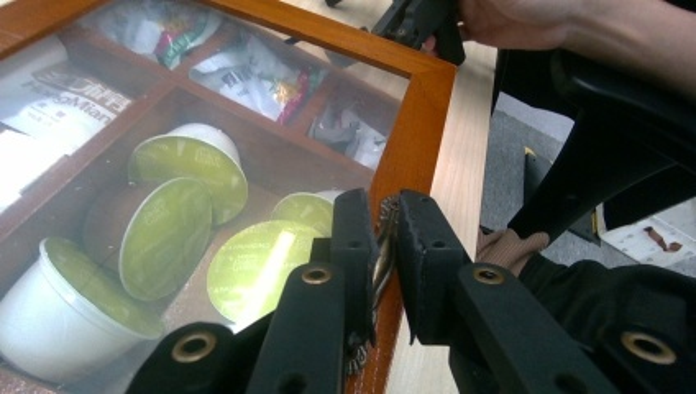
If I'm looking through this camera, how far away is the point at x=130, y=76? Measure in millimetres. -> 171 mm
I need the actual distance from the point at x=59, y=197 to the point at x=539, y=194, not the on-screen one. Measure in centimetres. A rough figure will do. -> 46 cm
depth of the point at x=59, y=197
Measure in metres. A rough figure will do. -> 0.11 m
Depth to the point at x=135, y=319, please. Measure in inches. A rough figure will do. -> 4 in
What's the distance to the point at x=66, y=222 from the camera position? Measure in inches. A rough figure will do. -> 4 in
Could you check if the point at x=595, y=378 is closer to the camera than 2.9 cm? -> No
